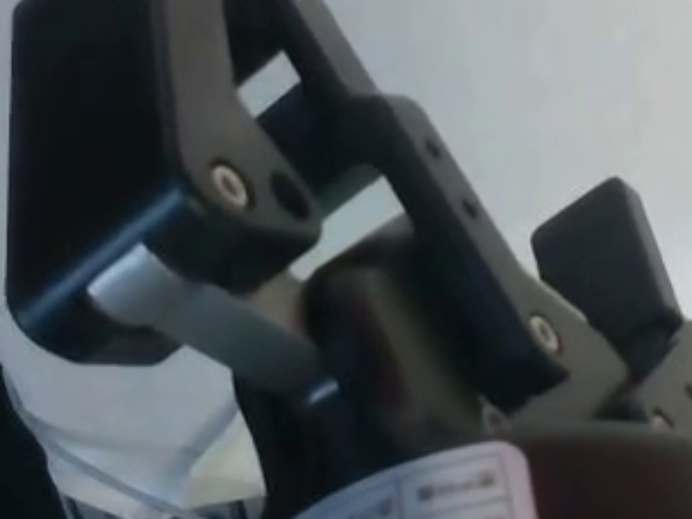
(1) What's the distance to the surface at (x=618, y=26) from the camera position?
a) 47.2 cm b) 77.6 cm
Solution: a
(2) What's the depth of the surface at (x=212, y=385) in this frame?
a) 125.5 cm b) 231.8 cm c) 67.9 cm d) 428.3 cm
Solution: c
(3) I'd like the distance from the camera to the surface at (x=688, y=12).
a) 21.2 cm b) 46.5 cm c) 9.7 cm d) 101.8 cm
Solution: b
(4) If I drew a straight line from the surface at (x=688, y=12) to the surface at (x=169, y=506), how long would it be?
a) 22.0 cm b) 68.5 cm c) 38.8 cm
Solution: c
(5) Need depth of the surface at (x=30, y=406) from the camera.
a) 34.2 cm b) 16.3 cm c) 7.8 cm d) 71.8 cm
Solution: d
